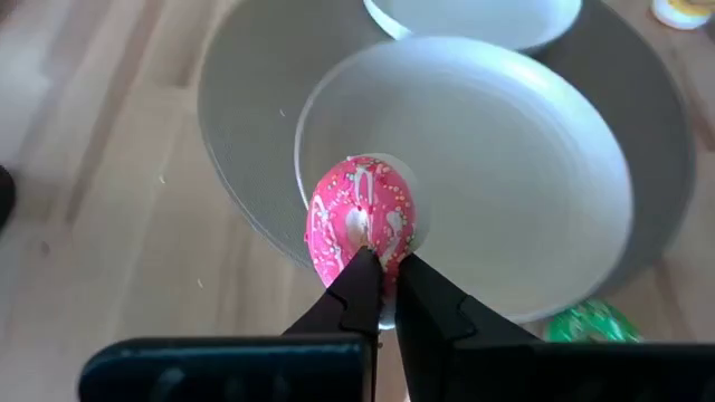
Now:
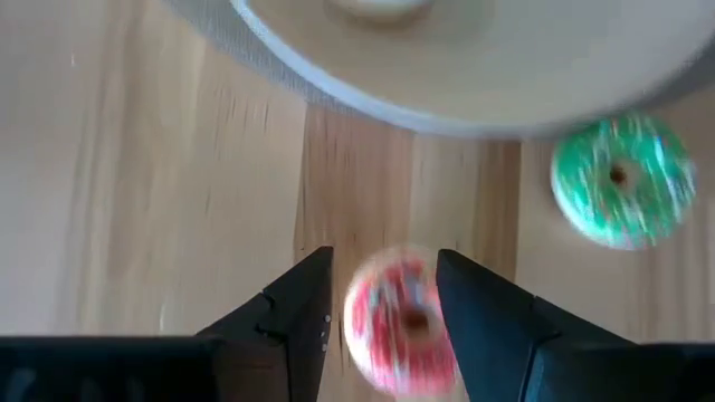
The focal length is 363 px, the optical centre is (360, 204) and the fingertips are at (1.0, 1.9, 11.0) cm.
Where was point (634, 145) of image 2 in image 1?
[598, 322]
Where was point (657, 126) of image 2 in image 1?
[610, 310]
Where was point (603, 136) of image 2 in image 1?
[575, 318]
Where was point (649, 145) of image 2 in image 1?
[608, 323]
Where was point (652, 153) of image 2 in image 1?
[613, 329]
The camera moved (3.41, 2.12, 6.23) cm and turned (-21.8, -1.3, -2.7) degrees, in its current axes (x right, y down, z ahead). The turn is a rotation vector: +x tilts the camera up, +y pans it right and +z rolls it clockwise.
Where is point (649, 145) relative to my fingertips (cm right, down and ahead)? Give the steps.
In image 1: (608, 323)
Lens distortion: too large to triangulate
Estimated depth: about 12.3 cm
Right of the camera = (x - centre x) * depth / focal length = (649 - 360) * 12.3 / 363 = 9.8 cm
Down from the camera = (y - centre y) * depth / focal length = (145 - 204) * 12.3 / 363 = -2.0 cm
Offset = (right, down, depth) - fingertips = (9.8, -2.0, 12.3) - (1.0, 1.9, 11.0) = (8.8, -3.9, 1.3) cm
Between the fingers? no
